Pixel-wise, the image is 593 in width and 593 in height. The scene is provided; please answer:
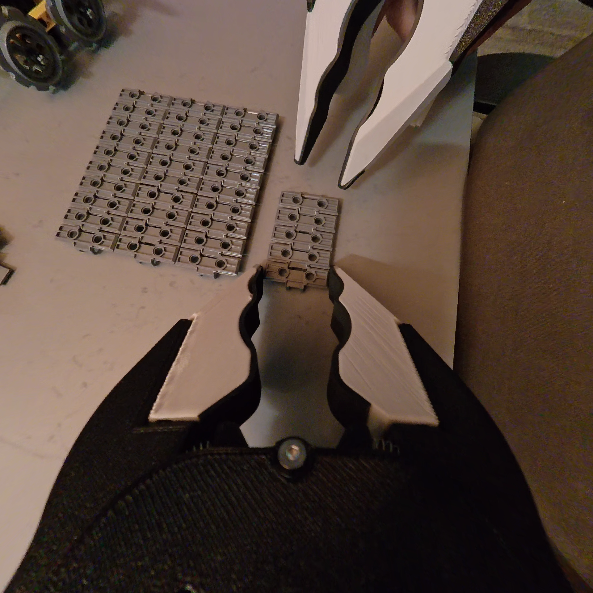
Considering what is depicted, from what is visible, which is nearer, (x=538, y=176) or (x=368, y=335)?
(x=368, y=335)

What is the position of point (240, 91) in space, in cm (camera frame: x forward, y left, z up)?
(18.6, 4.2, 15.3)

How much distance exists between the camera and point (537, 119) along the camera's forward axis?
150mm

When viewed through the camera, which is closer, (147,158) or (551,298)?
(551,298)

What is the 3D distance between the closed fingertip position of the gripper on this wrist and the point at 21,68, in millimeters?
223

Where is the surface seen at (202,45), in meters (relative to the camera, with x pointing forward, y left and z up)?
(0.195, 0.074, 0.197)

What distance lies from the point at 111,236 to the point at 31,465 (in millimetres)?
130

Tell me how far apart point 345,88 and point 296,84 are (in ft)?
0.164

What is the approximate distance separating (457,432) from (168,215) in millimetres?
176

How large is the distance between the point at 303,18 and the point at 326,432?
0.307m

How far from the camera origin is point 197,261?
15.2 cm

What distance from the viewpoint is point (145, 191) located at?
6.26 inches

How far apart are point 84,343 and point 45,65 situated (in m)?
0.189

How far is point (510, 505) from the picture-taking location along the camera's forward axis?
0.048m

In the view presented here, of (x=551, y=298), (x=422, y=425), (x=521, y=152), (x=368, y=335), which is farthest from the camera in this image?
(x=521, y=152)

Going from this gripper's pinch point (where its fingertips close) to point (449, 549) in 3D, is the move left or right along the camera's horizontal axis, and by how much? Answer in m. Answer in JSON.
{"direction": "right", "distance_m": 0.025}

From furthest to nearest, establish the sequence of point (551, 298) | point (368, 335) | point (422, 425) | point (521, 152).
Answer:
point (521, 152) > point (551, 298) > point (368, 335) > point (422, 425)

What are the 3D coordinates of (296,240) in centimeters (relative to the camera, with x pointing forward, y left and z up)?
(15.7, 0.0, 3.5)

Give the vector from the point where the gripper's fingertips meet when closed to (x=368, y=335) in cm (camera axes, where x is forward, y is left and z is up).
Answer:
(-6.4, -2.6, -2.8)

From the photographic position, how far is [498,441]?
2.28 inches

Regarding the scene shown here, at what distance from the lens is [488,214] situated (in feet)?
0.501

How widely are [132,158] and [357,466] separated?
0.212m

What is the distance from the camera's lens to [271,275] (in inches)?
5.97

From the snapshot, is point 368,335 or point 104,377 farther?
point 104,377

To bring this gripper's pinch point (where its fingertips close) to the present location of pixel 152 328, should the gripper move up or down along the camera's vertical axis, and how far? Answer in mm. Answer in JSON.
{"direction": "down", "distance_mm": 34}

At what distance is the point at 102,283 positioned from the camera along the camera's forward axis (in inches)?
6.03

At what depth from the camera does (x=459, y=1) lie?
0.097m
